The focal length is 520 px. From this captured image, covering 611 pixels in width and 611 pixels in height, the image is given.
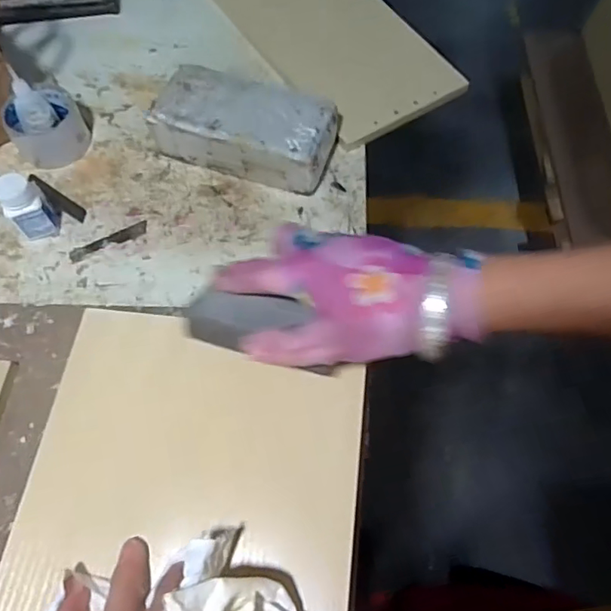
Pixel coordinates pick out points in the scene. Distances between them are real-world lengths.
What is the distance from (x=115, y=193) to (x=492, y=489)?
3.603ft

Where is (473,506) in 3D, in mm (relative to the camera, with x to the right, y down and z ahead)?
(419, 501, 1285)

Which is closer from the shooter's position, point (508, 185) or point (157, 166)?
point (157, 166)

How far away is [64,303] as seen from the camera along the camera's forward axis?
1.920 ft

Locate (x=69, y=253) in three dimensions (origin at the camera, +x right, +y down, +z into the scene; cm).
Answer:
(-27.0, -6.0, 61.3)

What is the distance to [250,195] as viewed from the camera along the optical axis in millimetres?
644

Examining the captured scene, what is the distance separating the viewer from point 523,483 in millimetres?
1223

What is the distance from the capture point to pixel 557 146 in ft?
5.67

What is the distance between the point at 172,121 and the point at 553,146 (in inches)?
60.20

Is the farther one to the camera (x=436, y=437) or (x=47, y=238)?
(x=436, y=437)

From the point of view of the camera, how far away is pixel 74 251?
2.011ft

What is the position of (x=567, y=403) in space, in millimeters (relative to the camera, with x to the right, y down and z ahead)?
(572, 213, 1120)

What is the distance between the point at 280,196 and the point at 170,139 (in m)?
0.14

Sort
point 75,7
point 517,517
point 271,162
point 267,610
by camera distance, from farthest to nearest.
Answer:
point 517,517 > point 75,7 > point 271,162 > point 267,610

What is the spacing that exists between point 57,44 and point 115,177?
0.28 metres

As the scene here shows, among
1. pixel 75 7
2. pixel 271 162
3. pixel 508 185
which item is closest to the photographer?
pixel 271 162

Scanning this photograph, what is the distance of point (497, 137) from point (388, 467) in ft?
3.82

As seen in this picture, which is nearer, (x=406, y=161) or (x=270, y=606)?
(x=270, y=606)

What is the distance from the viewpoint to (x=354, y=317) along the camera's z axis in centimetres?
28.8

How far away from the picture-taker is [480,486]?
4.207 feet

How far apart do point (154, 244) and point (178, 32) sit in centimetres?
37.4

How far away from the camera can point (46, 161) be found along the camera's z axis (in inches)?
26.07

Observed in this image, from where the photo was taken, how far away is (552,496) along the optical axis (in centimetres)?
117.7
